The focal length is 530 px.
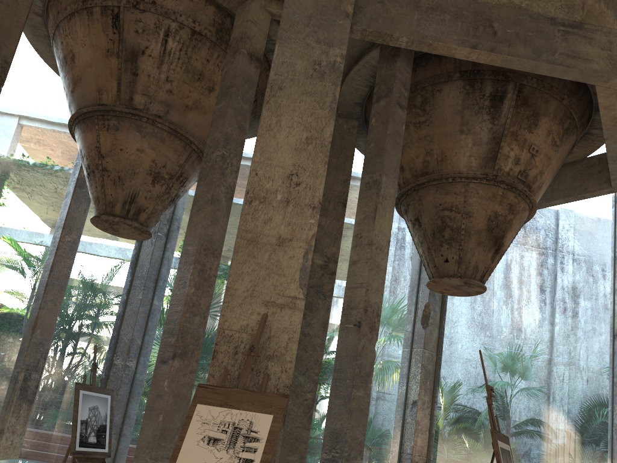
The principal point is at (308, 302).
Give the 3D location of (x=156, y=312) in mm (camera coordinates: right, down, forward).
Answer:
(-9835, 612, 34365)

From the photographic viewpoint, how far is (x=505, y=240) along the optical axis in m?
7.24

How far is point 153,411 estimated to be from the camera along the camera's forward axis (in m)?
5.29

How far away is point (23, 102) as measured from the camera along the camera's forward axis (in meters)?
21.2

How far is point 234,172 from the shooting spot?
19.9 ft

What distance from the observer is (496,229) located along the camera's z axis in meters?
7.06

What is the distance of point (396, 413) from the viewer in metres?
39.2

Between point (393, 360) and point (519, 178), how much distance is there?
37.5 meters

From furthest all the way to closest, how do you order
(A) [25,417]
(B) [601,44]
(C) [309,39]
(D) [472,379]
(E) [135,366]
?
1. (D) [472,379]
2. (E) [135,366]
3. (A) [25,417]
4. (B) [601,44]
5. (C) [309,39]

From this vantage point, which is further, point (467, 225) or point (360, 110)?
point (360, 110)

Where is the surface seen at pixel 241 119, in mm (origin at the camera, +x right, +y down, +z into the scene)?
(-778, -2141, 6184)

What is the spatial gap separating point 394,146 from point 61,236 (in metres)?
5.57

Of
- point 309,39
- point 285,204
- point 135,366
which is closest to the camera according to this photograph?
point 285,204

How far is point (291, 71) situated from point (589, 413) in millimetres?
49282

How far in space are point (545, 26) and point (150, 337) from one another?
31.9m

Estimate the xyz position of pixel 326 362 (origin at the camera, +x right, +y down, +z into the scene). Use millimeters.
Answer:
(1539, 4979, 44351)

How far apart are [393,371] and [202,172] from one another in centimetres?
3745

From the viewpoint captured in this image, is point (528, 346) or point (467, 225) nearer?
point (467, 225)

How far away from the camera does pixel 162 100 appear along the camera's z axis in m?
6.73

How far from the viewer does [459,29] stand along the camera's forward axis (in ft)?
19.4

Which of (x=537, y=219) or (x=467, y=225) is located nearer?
(x=467, y=225)

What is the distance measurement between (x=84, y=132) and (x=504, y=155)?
5459 mm

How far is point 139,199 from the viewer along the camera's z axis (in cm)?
699
